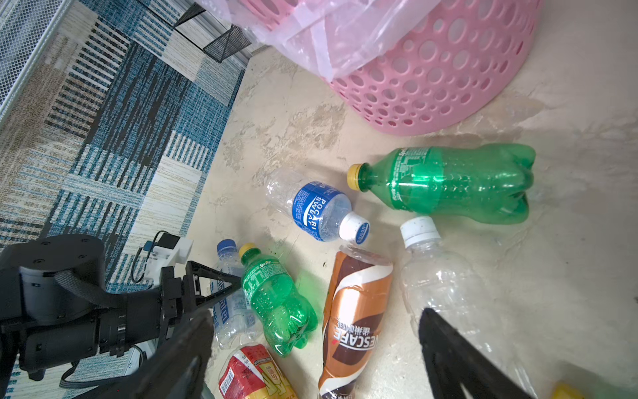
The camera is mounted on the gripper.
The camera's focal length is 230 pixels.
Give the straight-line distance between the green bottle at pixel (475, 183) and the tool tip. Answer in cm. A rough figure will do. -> approx. 16 centimetres
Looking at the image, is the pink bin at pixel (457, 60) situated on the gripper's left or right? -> right
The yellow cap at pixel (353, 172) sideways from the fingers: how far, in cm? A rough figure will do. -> 5 centimetres to the right
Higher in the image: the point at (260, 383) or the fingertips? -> the fingertips
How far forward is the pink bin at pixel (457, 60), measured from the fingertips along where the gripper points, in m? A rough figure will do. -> approx. 0.14 metres
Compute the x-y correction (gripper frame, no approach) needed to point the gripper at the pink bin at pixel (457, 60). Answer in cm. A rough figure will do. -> 12 centimetres to the right, 10 centimetres up
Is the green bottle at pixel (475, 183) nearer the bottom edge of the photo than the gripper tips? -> no
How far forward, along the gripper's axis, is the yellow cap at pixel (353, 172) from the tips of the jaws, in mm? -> approx. 183 millimetres
